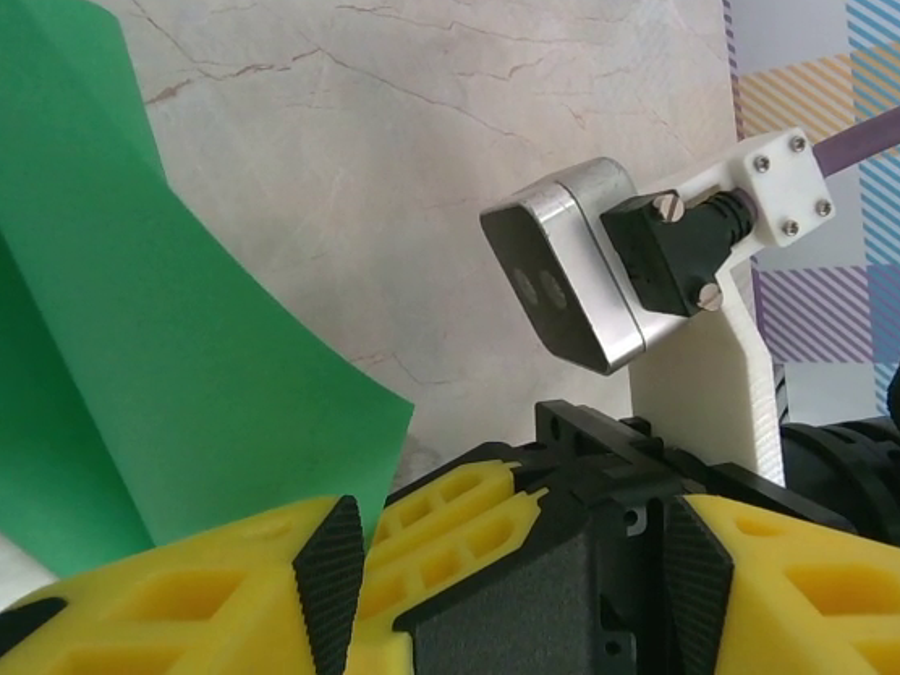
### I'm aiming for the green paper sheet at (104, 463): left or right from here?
left

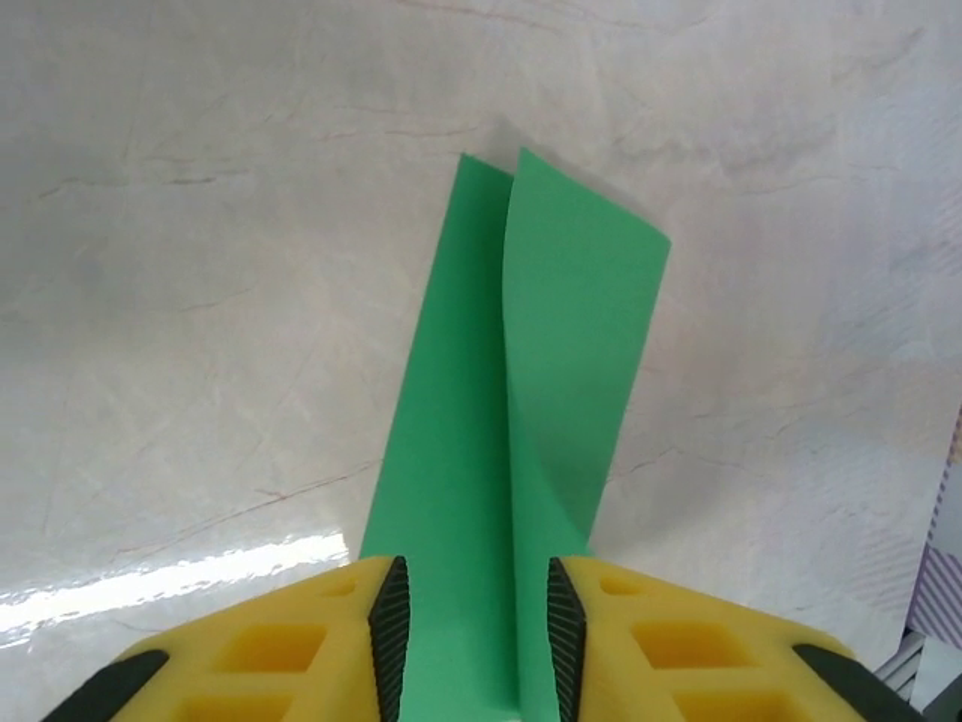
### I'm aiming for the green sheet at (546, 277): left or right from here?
right

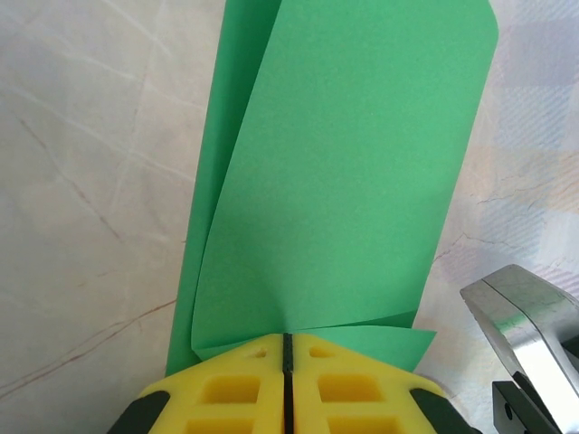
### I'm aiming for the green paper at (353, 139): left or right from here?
right

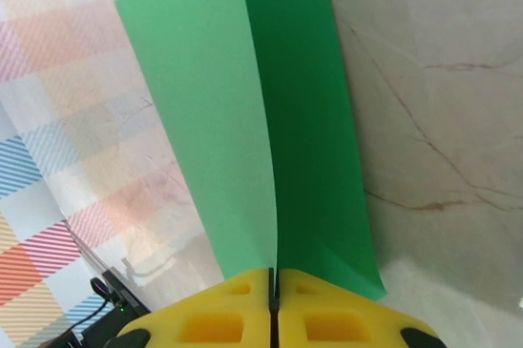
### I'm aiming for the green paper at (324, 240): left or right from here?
right

